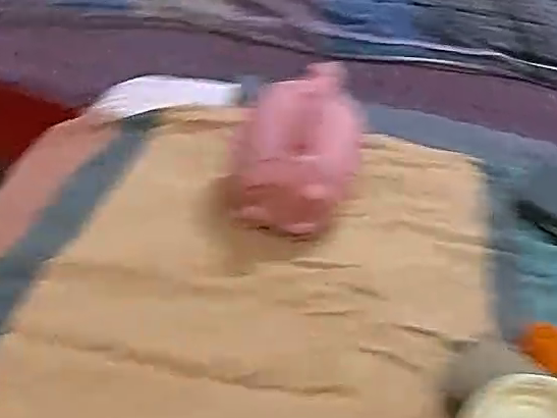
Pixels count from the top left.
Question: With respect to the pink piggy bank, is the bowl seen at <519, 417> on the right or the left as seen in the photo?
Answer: right

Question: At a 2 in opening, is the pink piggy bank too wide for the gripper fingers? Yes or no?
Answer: Yes.

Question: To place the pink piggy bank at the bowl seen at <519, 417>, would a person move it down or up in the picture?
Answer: down

